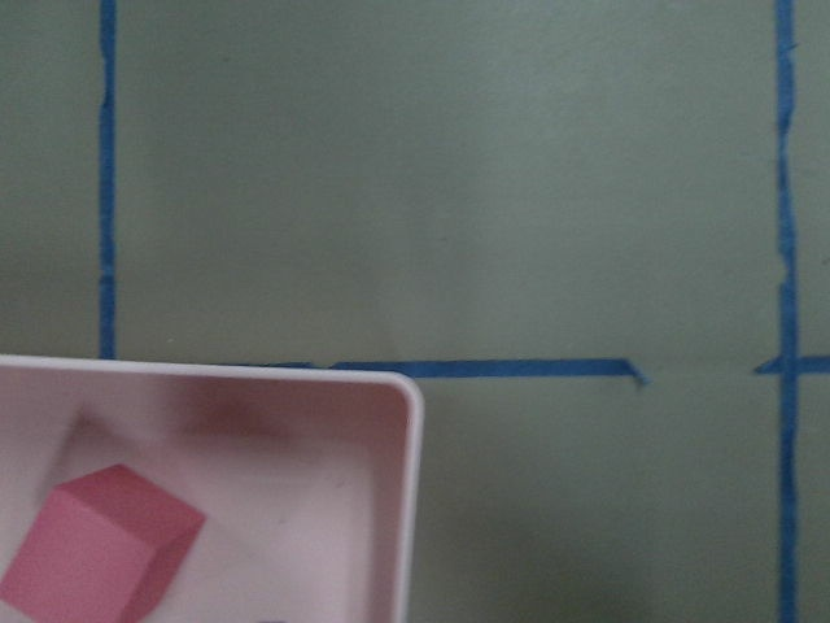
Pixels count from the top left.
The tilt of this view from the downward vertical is 4 deg.
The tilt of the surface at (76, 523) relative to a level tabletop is 1 deg.
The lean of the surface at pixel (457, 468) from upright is 90 deg.
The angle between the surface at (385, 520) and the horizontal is 1 deg.
